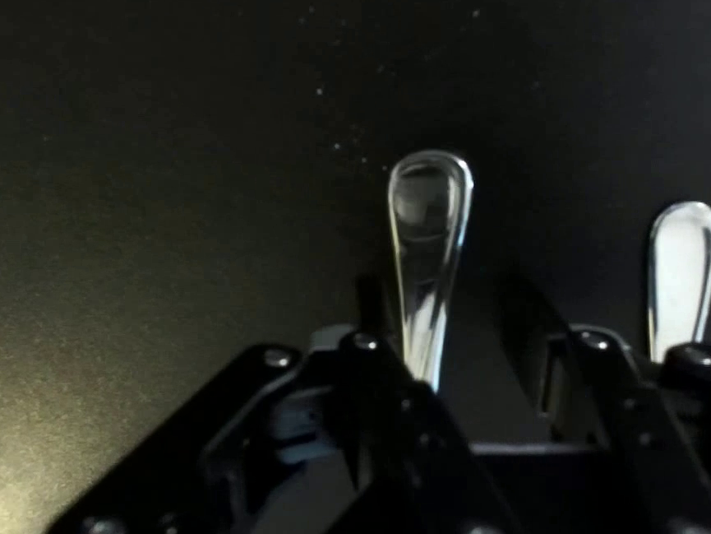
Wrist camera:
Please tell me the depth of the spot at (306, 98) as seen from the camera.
0.173 m

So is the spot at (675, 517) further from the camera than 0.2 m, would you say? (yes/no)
no

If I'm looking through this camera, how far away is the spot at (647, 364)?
0.132 m

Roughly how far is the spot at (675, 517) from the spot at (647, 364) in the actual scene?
0.065 m

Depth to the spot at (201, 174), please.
0.184 m

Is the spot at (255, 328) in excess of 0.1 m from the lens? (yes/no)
yes

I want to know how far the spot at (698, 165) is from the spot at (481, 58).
0.065 m

